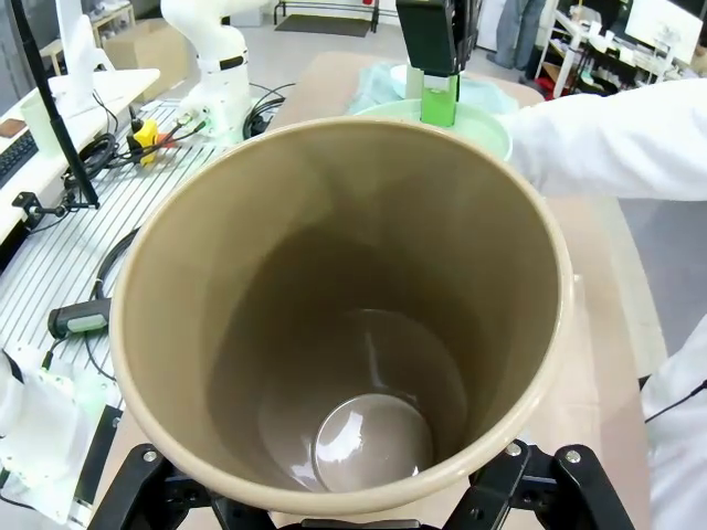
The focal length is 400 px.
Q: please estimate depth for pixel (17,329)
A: 0.535 m
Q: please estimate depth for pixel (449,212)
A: 0.111 m
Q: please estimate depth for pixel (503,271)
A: 0.100 m
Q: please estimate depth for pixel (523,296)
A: 0.091 m
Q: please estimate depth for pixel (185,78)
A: 2.586 m
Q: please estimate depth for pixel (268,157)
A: 0.108 m
